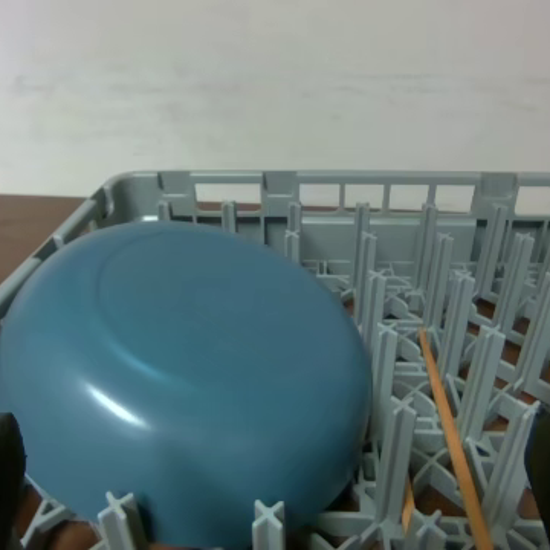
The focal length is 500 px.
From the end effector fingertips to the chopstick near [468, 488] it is 8.0 in.
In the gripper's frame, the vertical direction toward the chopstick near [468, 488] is down.
